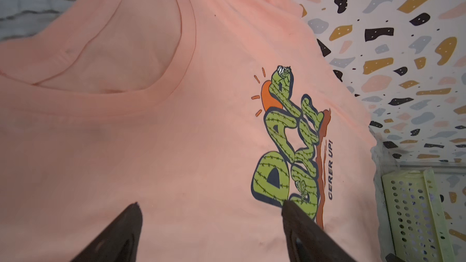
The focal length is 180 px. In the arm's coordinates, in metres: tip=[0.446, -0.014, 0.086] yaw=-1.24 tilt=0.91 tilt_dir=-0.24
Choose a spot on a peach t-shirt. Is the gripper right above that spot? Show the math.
Peach t-shirt: at (240, 132)
Spot straight below the gripper: (163, 196)
Offset right in the image: about 0.092 m
Offset up in the image: about 0.059 m
Image right, in the arm's axes = (cos(yaw), sin(yaw)) = (cos(-1.24), sin(-1.24)) = (0.325, -0.946)
Image up, in the arm's axes = (-sin(yaw), cos(yaw)) = (0.946, 0.325)
Move = offset right * image right + offset up * image up = 0.092 * (0.325, -0.946) + 0.059 * (0.946, 0.325) = (0.086, -0.068) m
Goal = tip + move = (0.446, -0.014) + (0.086, -0.068) = (0.532, -0.082) m
Length of the move = sqrt(0.086^2 + (-0.068)^2) = 0.110 m
Lined up (within 0.02 m)? 0.110 >= 0.02, so no
